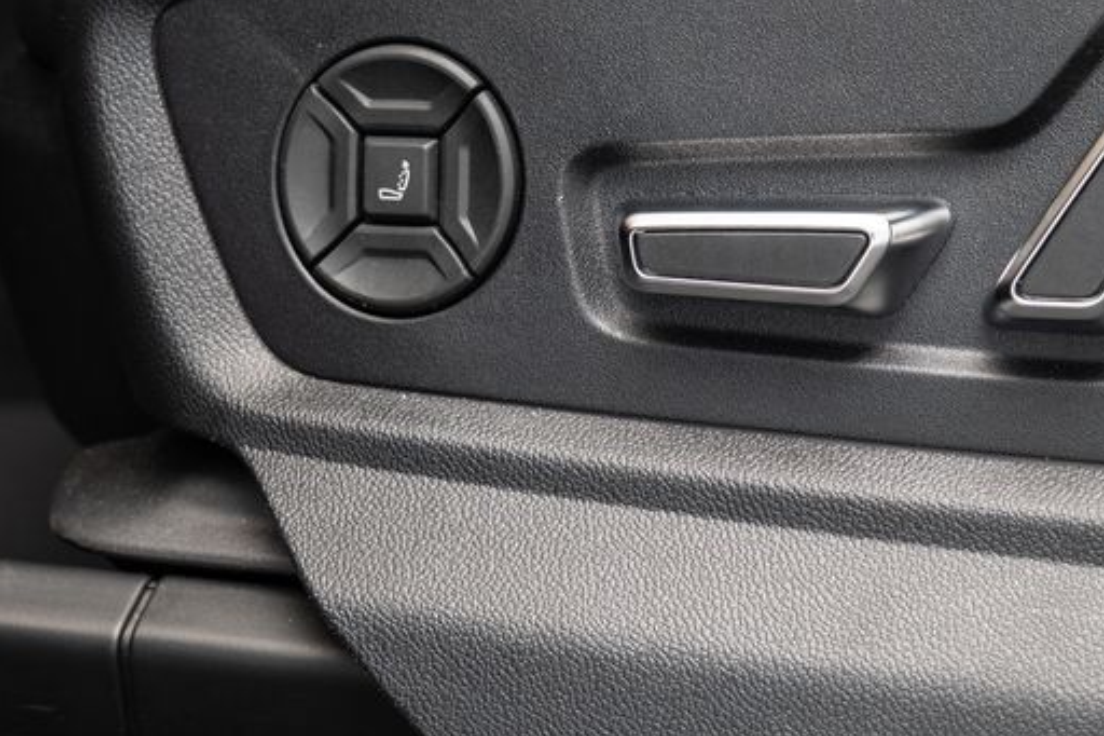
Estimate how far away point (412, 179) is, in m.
0.49
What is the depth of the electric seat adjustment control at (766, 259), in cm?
46.7
